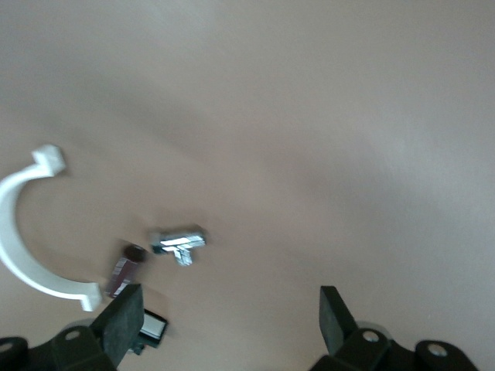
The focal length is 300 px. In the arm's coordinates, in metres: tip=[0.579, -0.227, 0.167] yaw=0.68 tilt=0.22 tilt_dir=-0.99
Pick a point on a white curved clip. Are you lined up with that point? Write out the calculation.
White curved clip: at (16, 256)
Where the gripper would land: (243, 198)
Gap right in the picture ≈ -0.269 m
Gap up in the picture ≈ -0.068 m
Picture right, in the arm's axes = (cos(yaw), sin(yaw)) = (cos(0.68), sin(0.68)) = (0.778, 0.629)
Picture up, in the arm's axes = (-sin(yaw), cos(yaw)) = (-0.629, 0.778)
Move = gap right * picture right + gap up * picture up = -0.269 * (0.778, 0.629) + (-0.068) * (-0.629, 0.778) = (-0.167, -0.222) m
Goal = tip + move = (0.579, -0.227) + (-0.167, -0.222) = (0.412, -0.449) m
Length of the move = sqrt((-0.167)^2 + (-0.222)^2) = 0.278 m
Lined up (within 0.02 m)? 0.278 >= 0.02, so no
